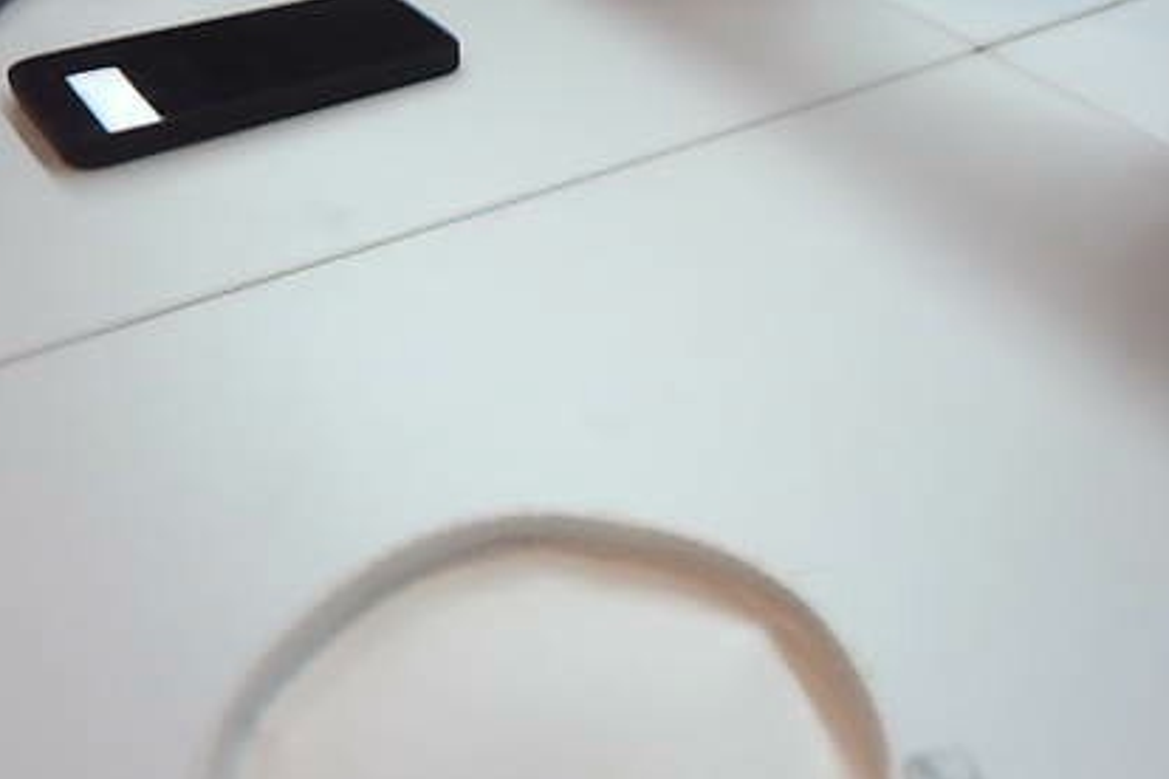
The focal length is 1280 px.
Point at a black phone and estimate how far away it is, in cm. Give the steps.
Pixel: (120, 100)
Opposite edges: (31, 120), (431, 20)
Apparent span = √((431 − 31)² + (120 − 20)²) = 412 px
Actual span ≈ 16.5 cm
Distance from the camera = focal length × actual span ÷ apparent span = 1280 × 16.5 ÷ 412 = 51.3 cm
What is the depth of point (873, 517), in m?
0.349
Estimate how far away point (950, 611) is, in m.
0.324
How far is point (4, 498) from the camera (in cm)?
34.0
